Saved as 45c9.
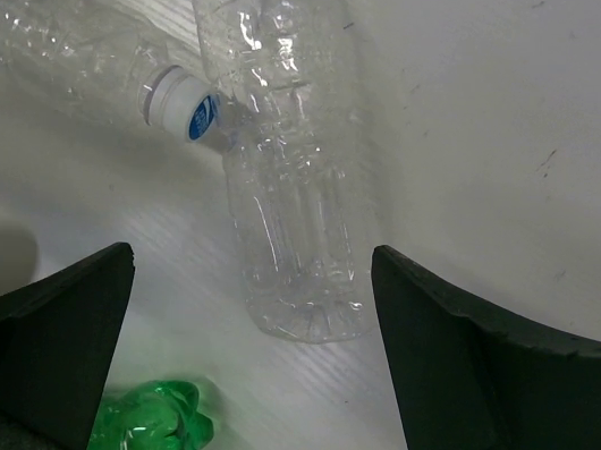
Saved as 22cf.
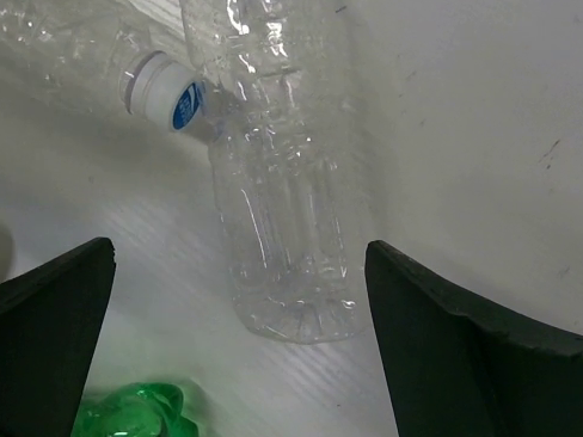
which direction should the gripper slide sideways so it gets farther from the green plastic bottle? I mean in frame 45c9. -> Right
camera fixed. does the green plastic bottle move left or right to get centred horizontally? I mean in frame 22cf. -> Right
